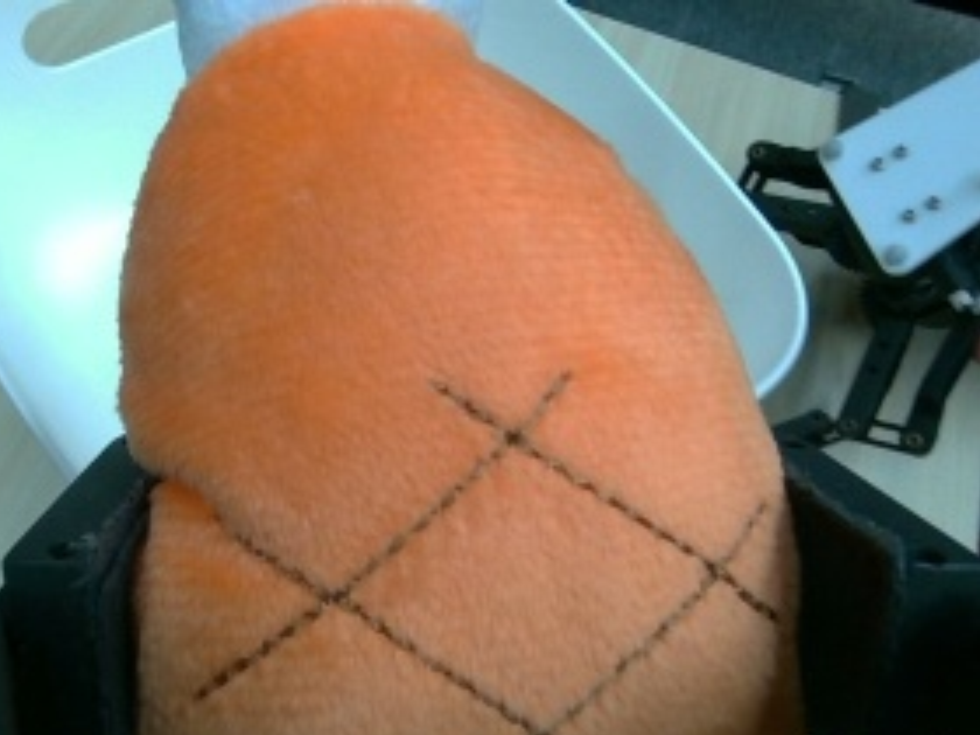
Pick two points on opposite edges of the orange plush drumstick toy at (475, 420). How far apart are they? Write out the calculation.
True size: about 5.8 cm
Edges: (127, 420), (761, 420)
Apparent size = 761 - 127 = 634 px
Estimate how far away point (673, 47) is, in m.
0.43
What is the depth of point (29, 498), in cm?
31.4
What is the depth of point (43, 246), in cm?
33.7
